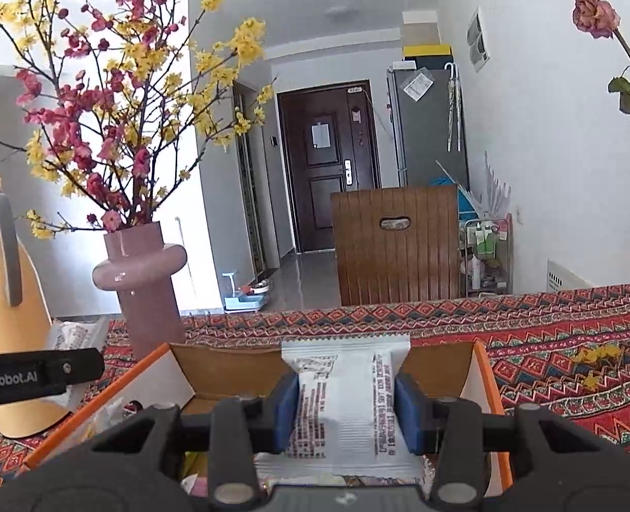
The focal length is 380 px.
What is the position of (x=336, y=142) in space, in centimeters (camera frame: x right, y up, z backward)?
(25.3, 141.4, -460.2)

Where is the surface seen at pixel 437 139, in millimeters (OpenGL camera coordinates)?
(939, 934, -2785)

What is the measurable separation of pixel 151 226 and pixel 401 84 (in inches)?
108.44

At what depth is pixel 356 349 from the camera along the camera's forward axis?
0.14 m

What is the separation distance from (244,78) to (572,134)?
3420 mm

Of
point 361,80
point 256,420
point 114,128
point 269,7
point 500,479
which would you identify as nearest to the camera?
point 256,420

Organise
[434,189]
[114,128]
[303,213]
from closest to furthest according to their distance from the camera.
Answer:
[114,128]
[434,189]
[303,213]

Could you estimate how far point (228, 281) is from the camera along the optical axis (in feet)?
9.95

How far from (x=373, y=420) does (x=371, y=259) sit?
1050 millimetres

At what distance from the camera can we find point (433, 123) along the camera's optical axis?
276.4cm

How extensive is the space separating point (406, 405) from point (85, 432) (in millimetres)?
287

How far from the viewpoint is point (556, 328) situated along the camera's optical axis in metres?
0.43

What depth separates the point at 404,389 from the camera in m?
0.11

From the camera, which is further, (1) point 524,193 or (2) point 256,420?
(1) point 524,193

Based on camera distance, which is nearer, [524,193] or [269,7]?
[524,193]

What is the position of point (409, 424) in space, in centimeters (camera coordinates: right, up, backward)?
(2.6, -4.8, -9.8)

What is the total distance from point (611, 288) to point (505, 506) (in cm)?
68.5

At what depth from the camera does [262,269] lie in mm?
3723

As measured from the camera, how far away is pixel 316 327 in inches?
22.69

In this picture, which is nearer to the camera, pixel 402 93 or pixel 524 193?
pixel 524 193

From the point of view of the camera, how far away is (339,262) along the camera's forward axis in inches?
46.27

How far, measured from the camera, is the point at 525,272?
1613 millimetres

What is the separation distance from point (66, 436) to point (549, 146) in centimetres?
156.8
